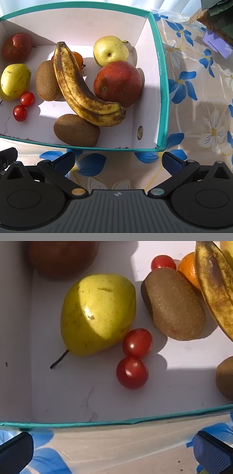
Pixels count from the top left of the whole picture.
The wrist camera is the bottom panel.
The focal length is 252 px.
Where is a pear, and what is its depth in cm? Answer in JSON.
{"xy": [96, 314], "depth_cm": 17.7}
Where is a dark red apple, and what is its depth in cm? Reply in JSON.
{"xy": [61, 244], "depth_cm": 19.5}
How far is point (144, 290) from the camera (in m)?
0.213
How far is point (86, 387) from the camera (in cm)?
21.7
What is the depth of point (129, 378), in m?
0.196
